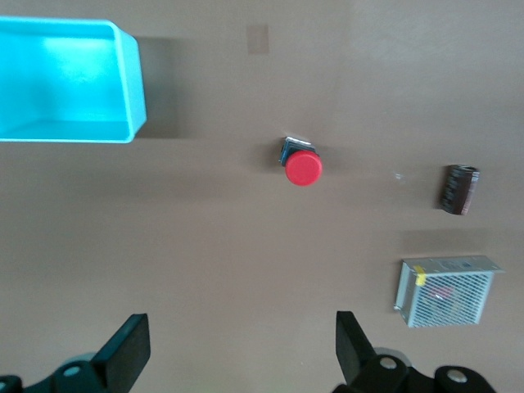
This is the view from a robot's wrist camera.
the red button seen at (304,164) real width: 3.8 centimetres.
